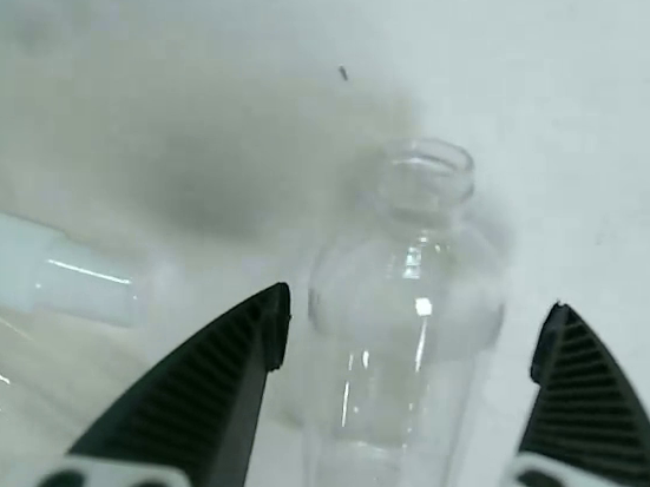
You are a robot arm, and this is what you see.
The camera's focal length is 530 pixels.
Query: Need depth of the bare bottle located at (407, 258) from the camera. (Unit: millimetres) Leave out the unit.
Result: 136
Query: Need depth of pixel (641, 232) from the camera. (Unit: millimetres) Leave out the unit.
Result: 127
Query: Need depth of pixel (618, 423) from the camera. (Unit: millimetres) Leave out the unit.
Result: 86
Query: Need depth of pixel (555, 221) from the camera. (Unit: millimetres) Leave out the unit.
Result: 128
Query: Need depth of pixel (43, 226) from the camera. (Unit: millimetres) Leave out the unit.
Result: 145
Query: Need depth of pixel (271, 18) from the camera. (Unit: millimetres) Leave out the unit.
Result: 115
